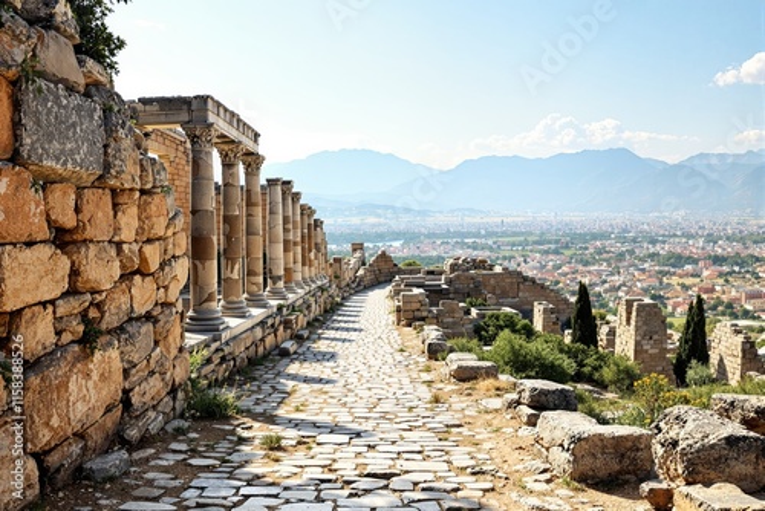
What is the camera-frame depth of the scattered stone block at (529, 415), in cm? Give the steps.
Opposite edges: (514, 409), (537, 420)
Actual span parallel to the image plane ≈ 28.6 cm
Apparent span = √((537 − 514)² + (420 − 409)²) = 25 px
Focal length ≈ 680 px
Distance = focal length × actual span ÷ apparent span = 680 × 28.6 ÷ 25 = 777.9 cm
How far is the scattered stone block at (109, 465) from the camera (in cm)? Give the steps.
Opposite edges: (82, 475), (130, 458)
Actual span parallel to the image plane ≈ 40.2 cm
Apparent span = √((130 − 82)² + (475 − 458)²) = 51 px
Distance = focal length × actual span ÷ apparent span = 680 × 40.2 ÷ 51 = 536.0 cm
